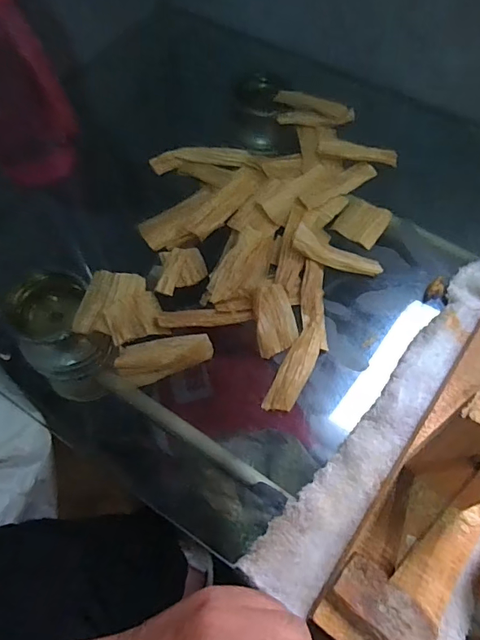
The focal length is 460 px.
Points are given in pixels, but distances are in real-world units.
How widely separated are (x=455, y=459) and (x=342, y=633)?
11.6 cm

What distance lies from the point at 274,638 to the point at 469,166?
503 millimetres

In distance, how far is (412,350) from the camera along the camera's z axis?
1.189 feet

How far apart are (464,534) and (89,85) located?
0.583m

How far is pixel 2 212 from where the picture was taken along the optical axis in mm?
533

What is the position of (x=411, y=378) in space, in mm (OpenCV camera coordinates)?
(130, 44, 351)

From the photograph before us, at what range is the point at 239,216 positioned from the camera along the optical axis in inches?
16.47

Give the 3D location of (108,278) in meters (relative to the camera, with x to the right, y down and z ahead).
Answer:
(-0.111, -0.036, 0.393)

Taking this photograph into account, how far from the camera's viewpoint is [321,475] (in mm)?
317

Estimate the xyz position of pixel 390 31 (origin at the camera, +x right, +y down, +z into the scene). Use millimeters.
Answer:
(155, -296, 476)

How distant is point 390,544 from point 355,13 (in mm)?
496

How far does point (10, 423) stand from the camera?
44.6 centimetres

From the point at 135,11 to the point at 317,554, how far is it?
580 millimetres

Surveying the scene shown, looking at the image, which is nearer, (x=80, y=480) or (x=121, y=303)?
(x=121, y=303)

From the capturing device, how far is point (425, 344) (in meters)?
0.364

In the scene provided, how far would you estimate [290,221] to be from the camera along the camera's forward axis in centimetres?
40.8

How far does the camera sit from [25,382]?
568 millimetres

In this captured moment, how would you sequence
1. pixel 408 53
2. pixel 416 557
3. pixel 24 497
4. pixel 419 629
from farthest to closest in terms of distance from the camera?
pixel 408 53, pixel 24 497, pixel 416 557, pixel 419 629

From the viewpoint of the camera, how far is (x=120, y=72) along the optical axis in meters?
0.564

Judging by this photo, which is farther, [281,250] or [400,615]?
[281,250]

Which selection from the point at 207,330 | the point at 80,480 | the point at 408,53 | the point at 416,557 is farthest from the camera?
the point at 80,480

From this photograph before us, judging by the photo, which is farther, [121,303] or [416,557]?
[121,303]

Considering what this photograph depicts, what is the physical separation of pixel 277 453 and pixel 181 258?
257 millimetres
